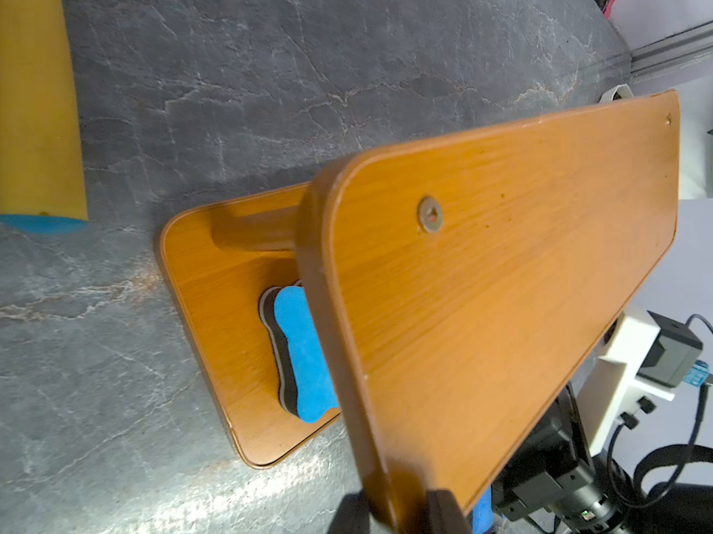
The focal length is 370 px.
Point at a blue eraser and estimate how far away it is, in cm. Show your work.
Pixel: (306, 385)
Opposite edges: (273, 287), (315, 421)
Apparent span = sqrt((315 - 273)**2 + (421 - 287)**2) = 140 px
Actual span ~ 7.1 cm
Depth = focal length * actual span / apparent span = 370 * 7.1 / 140 = 18.8 cm
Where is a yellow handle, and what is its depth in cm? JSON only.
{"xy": [36, 148], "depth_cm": 12.6}
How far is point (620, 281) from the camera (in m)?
0.18
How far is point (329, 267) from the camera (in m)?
0.07
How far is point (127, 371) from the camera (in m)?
0.17
